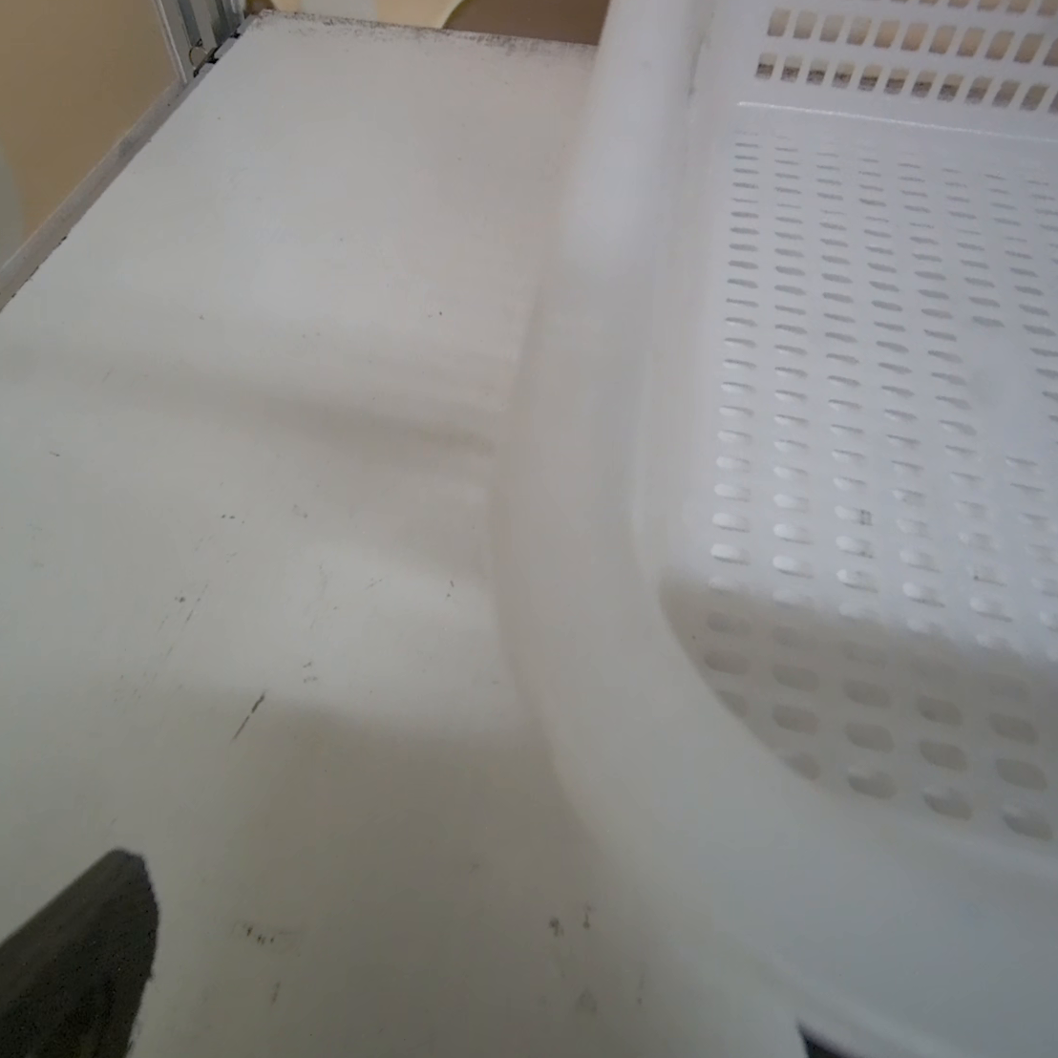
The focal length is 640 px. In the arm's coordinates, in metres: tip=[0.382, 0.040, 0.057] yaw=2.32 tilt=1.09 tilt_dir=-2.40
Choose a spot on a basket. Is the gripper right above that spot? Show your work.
Basket: pixel (942, 528)
Going straight down, the gripper lands at: (463, 921)
Gap right in the picture ≈ 0.132 m
Gap up in the picture ≈ 0.086 m
Picture right, in the arm's axes = (cos(yaw), sin(yaw)) = (cos(2.32), sin(2.32)) = (-0.681, 0.732)
Picture up, in the arm's axes = (-sin(yaw), cos(yaw)) = (-0.732, -0.681)
Move = gap right · picture right + gap up · picture up = 0.132 · (-0.681, 0.732) + 0.086 · (-0.732, -0.681) = (-0.153, 0.038) m
Target = tip + move = (0.382, 0.040) + (-0.153, 0.038) = (0.229, 0.078) m
Distance to move = √((-0.153)² + 0.038²) = 0.158 m
Lined up (within 0.02 m)? 0.158 ≥ 0.02, so no
